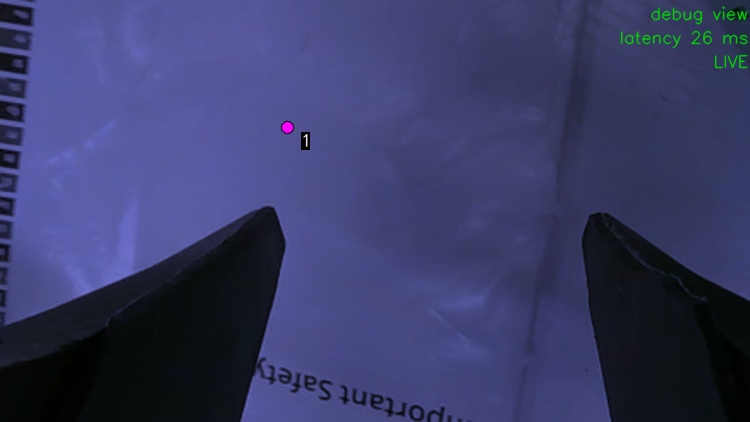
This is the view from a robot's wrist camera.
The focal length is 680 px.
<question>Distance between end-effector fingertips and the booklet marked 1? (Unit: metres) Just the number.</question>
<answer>0.081</answer>
